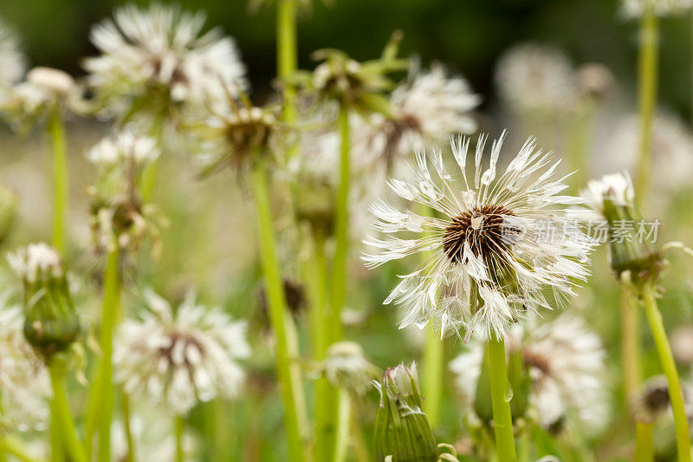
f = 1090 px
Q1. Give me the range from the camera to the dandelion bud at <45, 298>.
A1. 23.2 cm

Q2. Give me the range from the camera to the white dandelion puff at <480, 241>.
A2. 19.2 cm

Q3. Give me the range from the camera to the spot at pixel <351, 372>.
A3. 24.4 cm

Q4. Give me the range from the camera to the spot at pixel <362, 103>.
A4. 26.4 cm

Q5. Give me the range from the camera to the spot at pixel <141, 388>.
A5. 26.9 cm

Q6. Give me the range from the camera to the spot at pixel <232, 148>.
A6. 26.0 cm

